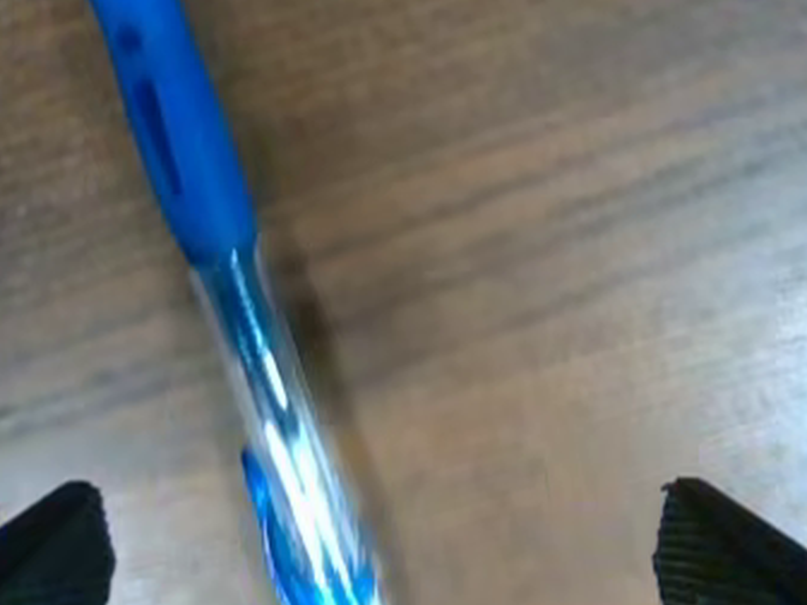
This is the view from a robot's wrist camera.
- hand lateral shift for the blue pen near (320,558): 0.4in left
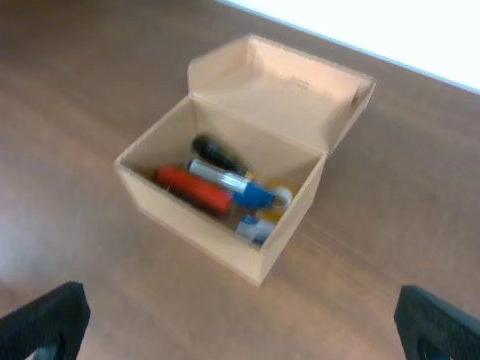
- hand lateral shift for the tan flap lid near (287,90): 2.3in right
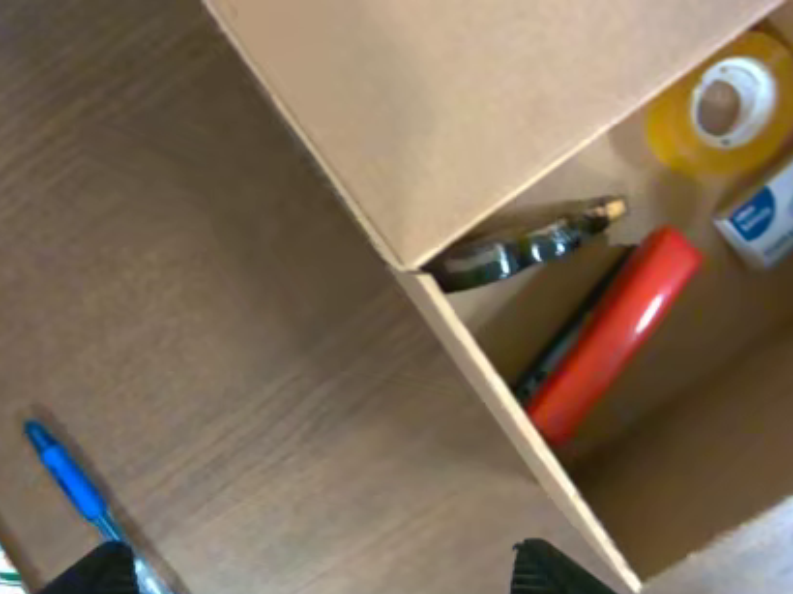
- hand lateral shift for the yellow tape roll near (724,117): 6.9in right
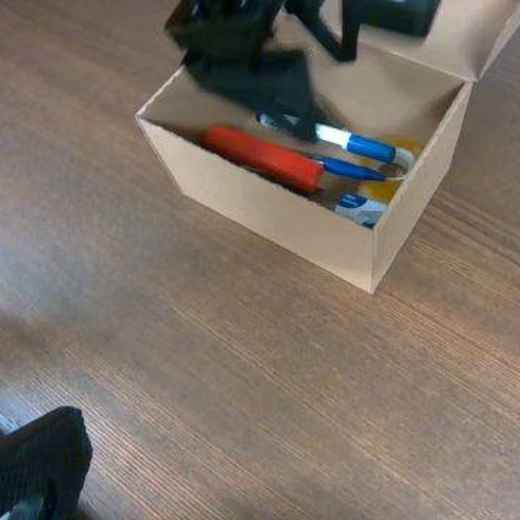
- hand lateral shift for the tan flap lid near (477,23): 4.7in right
